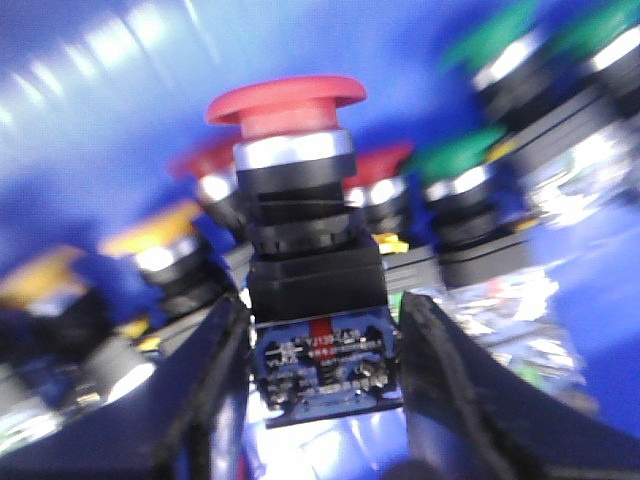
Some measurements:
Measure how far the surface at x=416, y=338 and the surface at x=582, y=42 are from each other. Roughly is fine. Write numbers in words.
Fifteen centimetres
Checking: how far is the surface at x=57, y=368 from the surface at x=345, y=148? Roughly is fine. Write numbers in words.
Fifteen centimetres
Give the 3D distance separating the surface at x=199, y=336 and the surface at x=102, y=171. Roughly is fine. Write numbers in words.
Fifteen centimetres
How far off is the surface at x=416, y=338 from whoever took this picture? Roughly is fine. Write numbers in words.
Ten centimetres
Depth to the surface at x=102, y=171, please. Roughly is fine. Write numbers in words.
Twenty-two centimetres
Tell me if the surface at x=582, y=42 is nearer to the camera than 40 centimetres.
Yes
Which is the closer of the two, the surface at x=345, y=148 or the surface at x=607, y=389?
The surface at x=345, y=148
